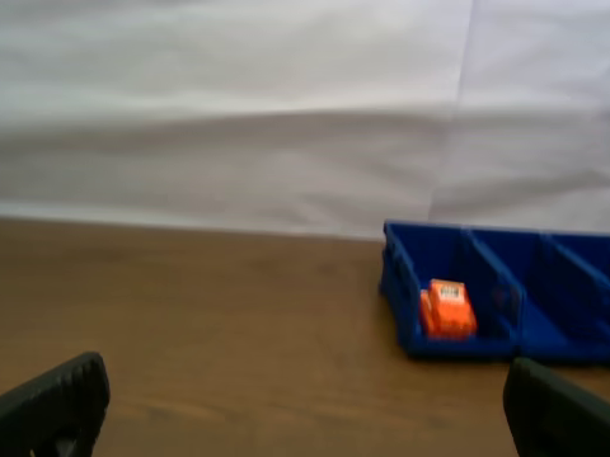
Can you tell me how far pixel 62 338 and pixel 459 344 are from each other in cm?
37.4

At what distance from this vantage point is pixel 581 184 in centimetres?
61.5

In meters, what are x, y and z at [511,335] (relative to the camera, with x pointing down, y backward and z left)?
(0.098, -0.375, -0.187)

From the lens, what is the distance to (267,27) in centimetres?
53.7

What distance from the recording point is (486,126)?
57.7 centimetres

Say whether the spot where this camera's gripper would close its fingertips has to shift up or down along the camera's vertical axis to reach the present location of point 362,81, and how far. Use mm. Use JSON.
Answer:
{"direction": "up", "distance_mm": 234}

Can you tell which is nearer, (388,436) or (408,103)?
(388,436)

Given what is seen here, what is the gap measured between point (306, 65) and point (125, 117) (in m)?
0.261

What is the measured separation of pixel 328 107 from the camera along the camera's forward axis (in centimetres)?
56.5

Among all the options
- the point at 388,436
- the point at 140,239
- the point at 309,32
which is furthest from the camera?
the point at 140,239

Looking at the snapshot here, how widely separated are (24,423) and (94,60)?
1.952 feet

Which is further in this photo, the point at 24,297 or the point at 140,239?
the point at 140,239

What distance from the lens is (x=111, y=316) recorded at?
0.424 metres

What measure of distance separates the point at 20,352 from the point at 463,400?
0.397 metres

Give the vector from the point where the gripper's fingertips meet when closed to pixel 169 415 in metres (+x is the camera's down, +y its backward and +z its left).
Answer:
(0.110, -0.222, 0.104)

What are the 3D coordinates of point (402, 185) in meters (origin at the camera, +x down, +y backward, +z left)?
(-0.062, -0.609, -0.143)

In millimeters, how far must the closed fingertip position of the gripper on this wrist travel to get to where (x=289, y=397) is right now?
271

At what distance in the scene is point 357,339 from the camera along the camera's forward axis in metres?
0.423

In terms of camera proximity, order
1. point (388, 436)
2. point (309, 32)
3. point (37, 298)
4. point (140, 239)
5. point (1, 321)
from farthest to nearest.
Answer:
point (140, 239)
point (309, 32)
point (37, 298)
point (1, 321)
point (388, 436)

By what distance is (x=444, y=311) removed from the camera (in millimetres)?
402

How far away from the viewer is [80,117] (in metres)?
0.567

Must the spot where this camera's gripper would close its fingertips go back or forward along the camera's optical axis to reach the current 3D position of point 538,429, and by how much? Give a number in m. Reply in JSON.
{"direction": "back", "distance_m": 0.017}

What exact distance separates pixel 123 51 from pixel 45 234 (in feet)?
0.924

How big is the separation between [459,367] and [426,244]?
0.523 feet

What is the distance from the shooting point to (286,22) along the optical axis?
0.536m

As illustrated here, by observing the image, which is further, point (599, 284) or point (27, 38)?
point (27, 38)

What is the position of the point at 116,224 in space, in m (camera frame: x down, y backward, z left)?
(-0.007, -0.628, 0.291)
